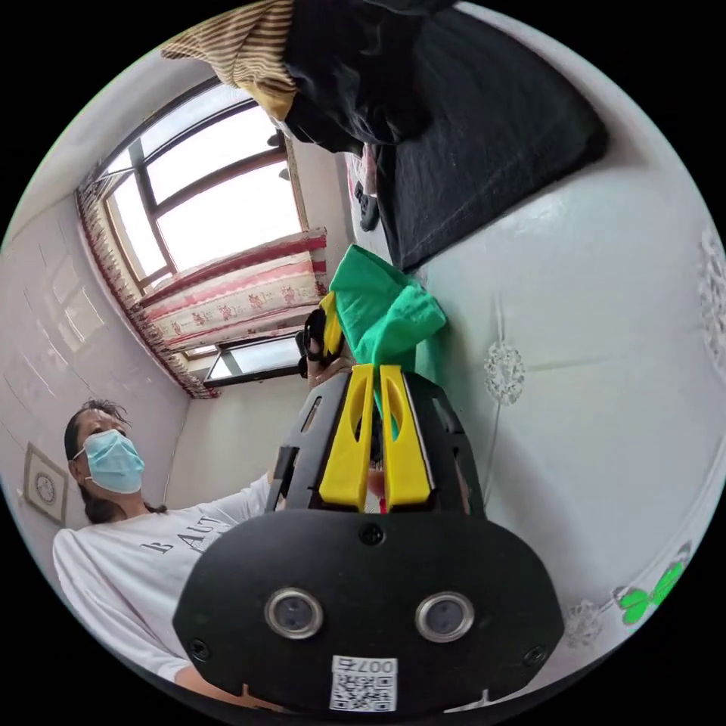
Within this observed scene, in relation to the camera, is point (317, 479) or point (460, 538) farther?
point (317, 479)

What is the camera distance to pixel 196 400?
9.074 feet

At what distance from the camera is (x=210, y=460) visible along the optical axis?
2191 mm

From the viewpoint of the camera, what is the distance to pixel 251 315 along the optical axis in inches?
81.59

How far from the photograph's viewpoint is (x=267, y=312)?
6.853ft

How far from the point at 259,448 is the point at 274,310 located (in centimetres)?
161.9

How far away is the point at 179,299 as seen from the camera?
1679 mm

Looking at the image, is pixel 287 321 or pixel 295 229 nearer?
pixel 295 229

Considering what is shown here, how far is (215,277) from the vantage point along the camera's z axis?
65.15 inches

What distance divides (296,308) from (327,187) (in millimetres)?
1184

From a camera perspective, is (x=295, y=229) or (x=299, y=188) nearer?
(x=299, y=188)

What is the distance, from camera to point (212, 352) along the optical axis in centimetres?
260.1

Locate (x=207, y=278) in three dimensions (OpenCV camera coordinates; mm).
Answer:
(-1540, -912, 1628)

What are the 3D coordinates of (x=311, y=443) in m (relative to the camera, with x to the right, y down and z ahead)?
(-0.020, 0.027, 0.076)

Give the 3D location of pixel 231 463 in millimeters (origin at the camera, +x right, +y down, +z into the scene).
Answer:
(-1644, 1124, 2183)

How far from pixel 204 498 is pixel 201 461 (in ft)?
1.682

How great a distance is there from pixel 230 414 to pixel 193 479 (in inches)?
41.13

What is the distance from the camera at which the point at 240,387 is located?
2.848m

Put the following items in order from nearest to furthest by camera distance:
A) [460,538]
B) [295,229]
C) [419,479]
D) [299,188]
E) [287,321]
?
[460,538] < [419,479] < [299,188] < [295,229] < [287,321]

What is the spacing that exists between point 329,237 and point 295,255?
34.4 cm

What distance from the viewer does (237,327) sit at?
2.116 m

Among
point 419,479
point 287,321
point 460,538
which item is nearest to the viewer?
point 460,538

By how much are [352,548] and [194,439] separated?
136.93 inches
